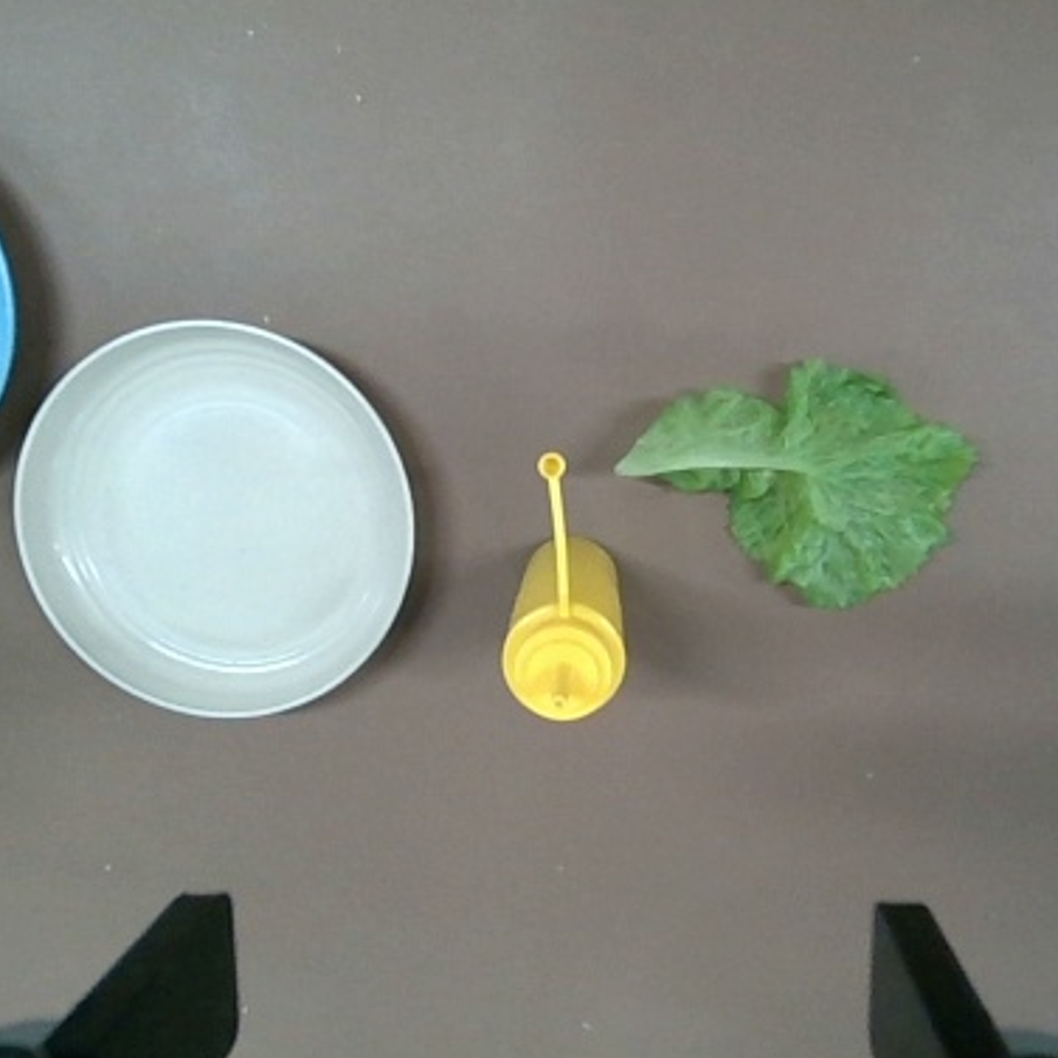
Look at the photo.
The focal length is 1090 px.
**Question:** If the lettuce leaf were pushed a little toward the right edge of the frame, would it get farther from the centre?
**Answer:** yes

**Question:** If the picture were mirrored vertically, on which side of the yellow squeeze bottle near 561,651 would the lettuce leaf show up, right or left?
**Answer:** right

